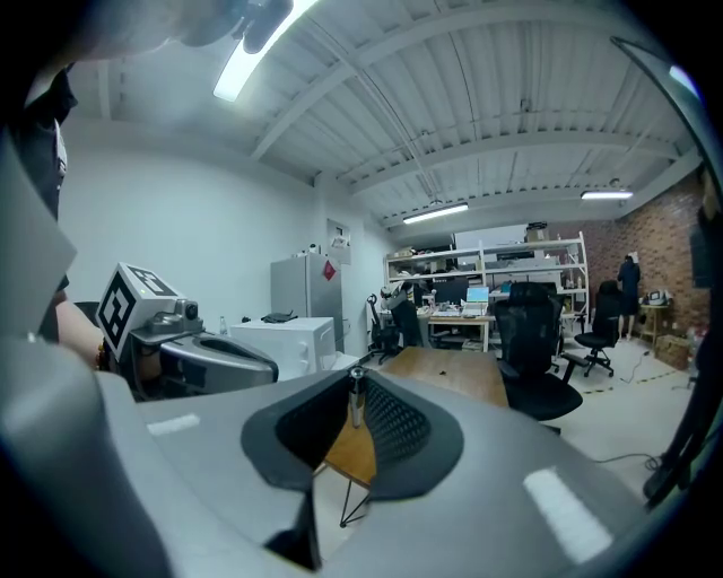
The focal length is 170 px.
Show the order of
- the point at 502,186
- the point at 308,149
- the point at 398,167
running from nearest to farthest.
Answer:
the point at 308,149 → the point at 398,167 → the point at 502,186

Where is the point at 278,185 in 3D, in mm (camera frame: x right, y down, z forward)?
(-989, -1195, 1723)

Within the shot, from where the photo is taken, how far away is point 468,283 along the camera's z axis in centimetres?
250.1

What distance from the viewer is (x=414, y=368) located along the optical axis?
2.790 ft

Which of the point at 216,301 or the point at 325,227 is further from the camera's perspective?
the point at 325,227

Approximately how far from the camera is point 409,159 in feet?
6.529

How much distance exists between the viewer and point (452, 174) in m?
2.188

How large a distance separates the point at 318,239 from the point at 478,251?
9.018ft

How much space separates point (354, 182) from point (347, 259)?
49.86 inches

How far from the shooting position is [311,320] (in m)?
0.876

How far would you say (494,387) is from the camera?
21.42 inches

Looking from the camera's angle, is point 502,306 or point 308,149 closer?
point 502,306

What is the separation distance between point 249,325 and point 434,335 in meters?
1.667

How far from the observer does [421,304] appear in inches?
124.85

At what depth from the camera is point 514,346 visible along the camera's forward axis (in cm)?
93.4

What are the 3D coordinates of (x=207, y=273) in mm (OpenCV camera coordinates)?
(-1302, -110, 1142)

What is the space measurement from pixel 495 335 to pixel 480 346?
3.011 feet
